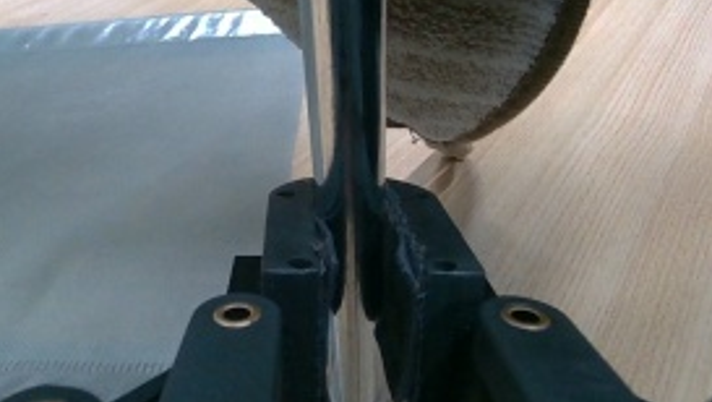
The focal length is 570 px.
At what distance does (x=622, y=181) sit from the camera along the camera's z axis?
0.216 m

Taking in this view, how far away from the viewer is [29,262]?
0.188 meters

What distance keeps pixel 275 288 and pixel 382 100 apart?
0.100 feet

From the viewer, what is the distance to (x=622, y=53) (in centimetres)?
29.5

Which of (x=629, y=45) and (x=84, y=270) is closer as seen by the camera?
(x=84, y=270)

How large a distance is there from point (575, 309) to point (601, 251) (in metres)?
0.028

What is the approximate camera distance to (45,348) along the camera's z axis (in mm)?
160

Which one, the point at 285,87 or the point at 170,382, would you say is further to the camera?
the point at 285,87

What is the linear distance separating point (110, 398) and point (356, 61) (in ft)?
0.385

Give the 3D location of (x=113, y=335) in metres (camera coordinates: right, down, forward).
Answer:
(-0.073, 0.041, 0.164)

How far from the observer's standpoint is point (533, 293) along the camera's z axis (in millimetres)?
175

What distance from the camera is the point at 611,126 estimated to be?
24.4 cm

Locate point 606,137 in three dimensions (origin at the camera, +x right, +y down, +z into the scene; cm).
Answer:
(9.9, -2.6, 23.9)

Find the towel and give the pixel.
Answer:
[468, 1]

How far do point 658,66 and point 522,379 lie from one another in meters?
0.266

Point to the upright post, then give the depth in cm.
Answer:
(340, 40), 7.5 cm

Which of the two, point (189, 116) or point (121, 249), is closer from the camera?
point (121, 249)

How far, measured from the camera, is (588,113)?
0.253 meters

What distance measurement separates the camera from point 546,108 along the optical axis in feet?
0.842
